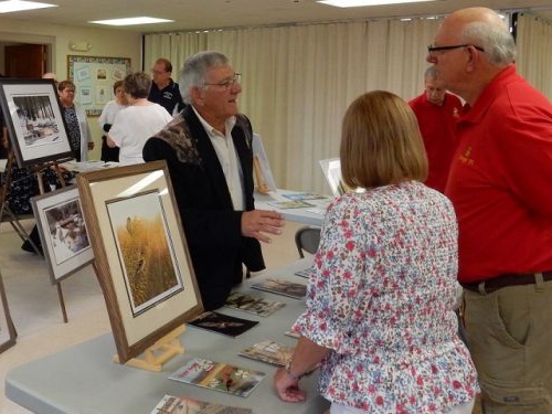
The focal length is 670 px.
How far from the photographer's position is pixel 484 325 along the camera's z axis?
1770 millimetres

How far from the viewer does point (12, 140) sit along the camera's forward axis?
3618 millimetres

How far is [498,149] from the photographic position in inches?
65.6

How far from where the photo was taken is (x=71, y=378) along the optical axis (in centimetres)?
142

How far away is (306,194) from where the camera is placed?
3885mm

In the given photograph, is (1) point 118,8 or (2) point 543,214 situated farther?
(1) point 118,8

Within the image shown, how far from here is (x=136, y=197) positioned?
58.4 inches

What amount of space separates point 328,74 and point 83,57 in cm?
354

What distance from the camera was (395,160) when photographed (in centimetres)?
129

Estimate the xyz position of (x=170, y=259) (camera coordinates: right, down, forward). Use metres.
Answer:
(-0.25, 0.13, 1.58)

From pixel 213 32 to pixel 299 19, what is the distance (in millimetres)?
1810

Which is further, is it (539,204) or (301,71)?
(301,71)

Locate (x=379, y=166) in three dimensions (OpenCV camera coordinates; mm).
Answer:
(195, -77, 1285)

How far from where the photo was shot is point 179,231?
1.65 metres

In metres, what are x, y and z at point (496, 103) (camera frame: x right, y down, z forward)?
(0.54, -0.25, 1.68)

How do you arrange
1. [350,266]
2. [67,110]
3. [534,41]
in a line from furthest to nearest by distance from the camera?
[534,41]
[67,110]
[350,266]

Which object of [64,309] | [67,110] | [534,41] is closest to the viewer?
[64,309]

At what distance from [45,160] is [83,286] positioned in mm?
1336

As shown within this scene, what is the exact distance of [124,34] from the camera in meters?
10.0

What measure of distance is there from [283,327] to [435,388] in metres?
0.61

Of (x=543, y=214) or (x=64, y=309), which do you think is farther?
(x=64, y=309)

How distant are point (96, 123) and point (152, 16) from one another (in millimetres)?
2292

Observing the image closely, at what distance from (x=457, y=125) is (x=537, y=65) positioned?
22.4 feet
